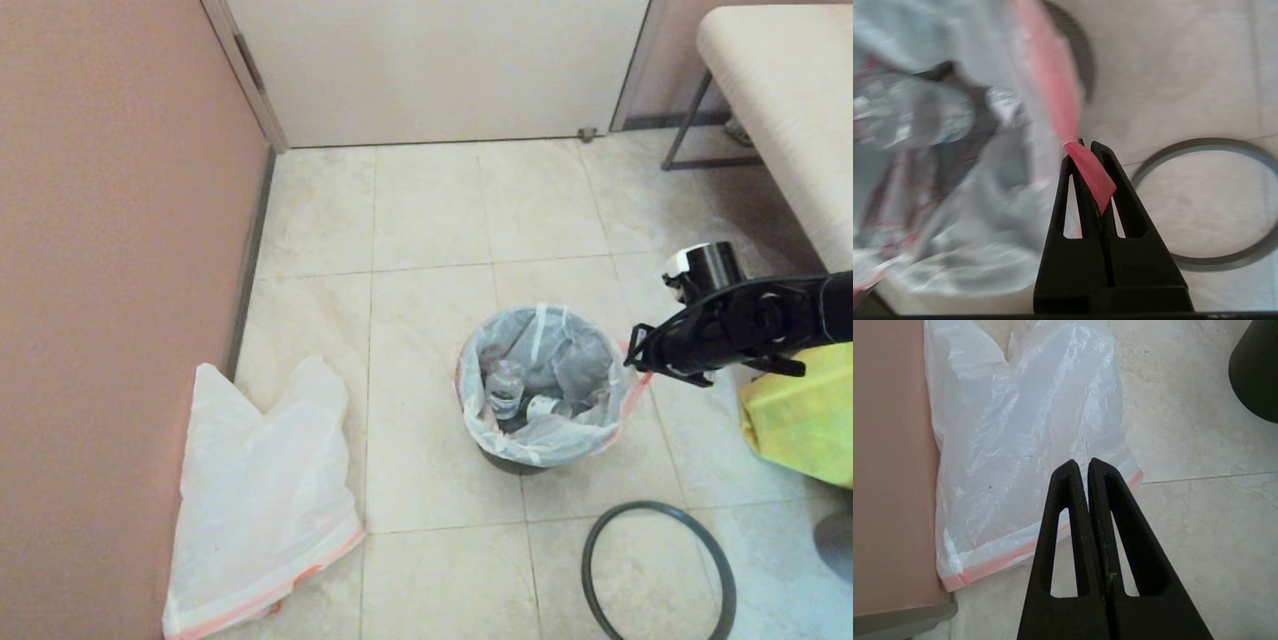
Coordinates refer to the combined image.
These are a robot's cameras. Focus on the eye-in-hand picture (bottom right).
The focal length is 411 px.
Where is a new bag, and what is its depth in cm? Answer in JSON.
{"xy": [1018, 449], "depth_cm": 58.2}
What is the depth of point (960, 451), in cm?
57.1
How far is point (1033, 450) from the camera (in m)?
0.58
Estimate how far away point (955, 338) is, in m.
0.61
